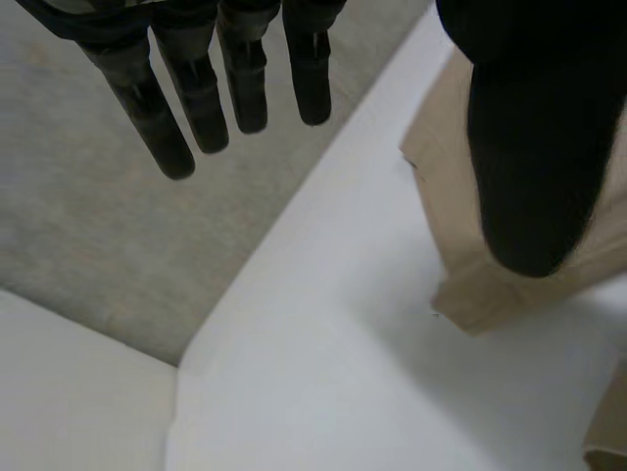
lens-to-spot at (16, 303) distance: 57.1 centimetres
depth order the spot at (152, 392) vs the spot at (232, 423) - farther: the spot at (152, 392)
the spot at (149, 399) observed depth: 56.0 centimetres
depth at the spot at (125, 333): 64.9 centimetres
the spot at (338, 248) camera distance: 46.4 centimetres
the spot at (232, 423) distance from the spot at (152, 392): 21.5 centimetres
